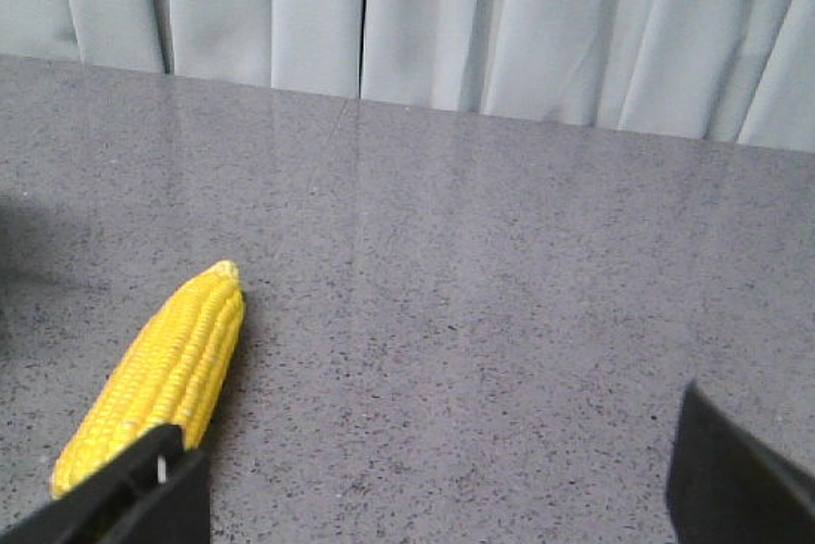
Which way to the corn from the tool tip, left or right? Left
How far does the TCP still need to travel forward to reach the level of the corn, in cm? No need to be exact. 19 centimetres
